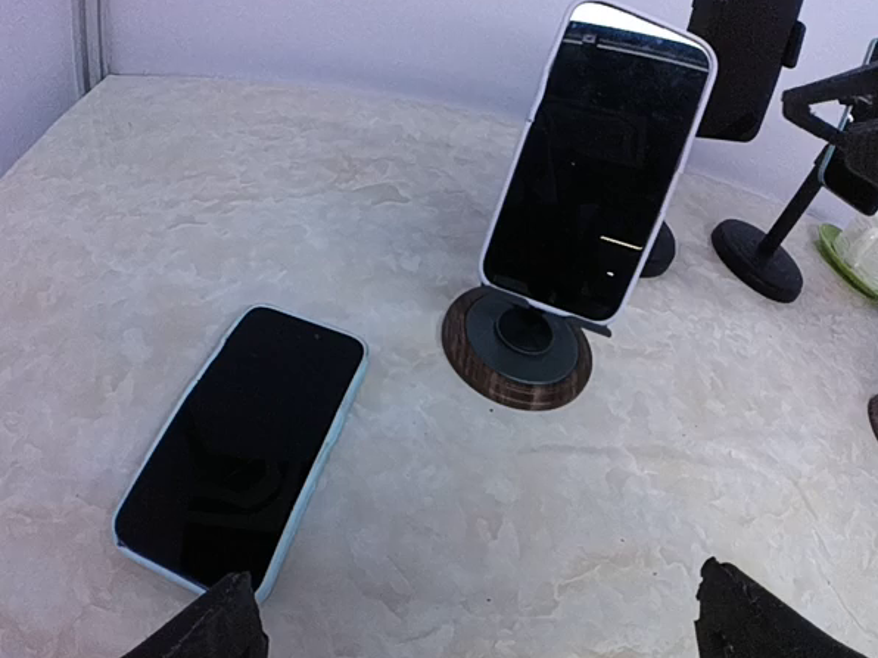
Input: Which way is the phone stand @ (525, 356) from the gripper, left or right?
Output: Should be right.
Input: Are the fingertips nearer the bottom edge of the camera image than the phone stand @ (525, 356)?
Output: Yes.
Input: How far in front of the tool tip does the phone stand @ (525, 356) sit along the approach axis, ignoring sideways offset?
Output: The phone stand @ (525, 356) is 7.9 in ahead.
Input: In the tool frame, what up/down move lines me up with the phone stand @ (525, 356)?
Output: You'd move 1.9 in down.
